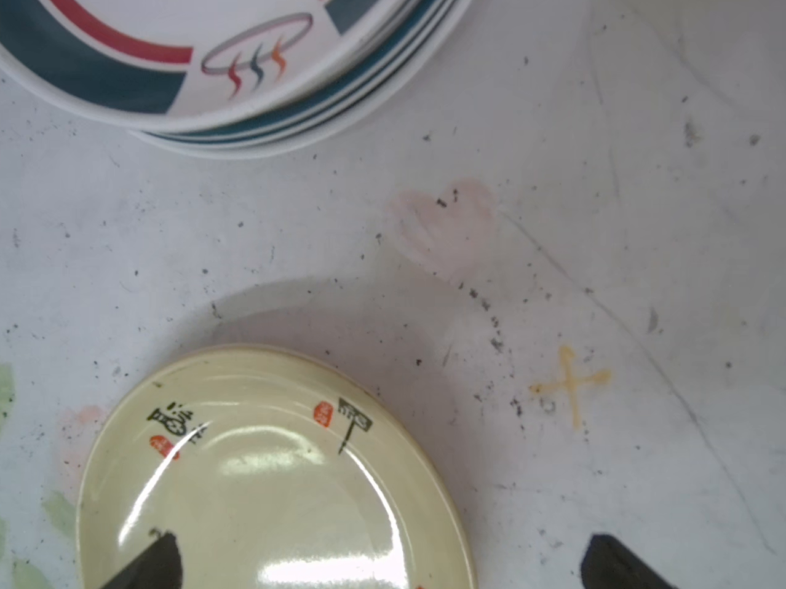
<question>hmm, the cream plate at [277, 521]... left of my hand or right?</question>
<answer>Left.</answer>
<question>Moving forward 0.03 metres along where it's aimed, does the hand stay short of the cream plate? Return a boolean.</question>
<answer>True</answer>
